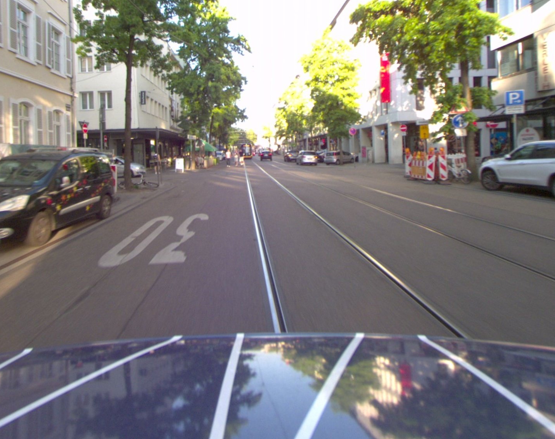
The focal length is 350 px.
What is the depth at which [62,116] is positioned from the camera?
54.1ft

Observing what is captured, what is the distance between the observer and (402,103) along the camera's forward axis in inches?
1205

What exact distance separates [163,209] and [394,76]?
2705cm

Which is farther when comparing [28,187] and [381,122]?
[381,122]

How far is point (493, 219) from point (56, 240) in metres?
9.65

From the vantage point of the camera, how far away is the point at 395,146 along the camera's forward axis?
3272 centimetres

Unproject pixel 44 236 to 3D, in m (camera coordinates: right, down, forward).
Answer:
(-4.38, 0.33, 6.32)

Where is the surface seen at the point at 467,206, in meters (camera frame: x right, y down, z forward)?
(5.18, -0.44, 10.54)

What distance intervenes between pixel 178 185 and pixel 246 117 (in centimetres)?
4959

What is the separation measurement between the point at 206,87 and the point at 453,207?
25.1 m

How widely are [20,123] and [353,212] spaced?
1383cm

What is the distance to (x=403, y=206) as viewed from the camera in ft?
34.6

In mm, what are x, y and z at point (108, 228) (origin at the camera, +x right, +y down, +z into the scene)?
(-4073, 225, 8221)

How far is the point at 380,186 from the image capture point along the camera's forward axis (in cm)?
1603

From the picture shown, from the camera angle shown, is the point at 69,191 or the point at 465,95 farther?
the point at 465,95

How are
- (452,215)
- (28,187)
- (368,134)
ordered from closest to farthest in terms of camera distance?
(28,187) < (452,215) < (368,134)

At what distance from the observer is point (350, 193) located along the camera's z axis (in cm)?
1356

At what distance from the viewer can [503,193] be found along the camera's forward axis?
13761mm

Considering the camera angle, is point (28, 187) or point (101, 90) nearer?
point (28, 187)

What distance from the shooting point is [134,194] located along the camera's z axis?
1467 centimetres

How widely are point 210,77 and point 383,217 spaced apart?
28.3 m

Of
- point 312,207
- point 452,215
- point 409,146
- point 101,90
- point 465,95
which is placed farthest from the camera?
point 409,146

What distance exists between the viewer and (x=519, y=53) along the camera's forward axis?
17968 mm
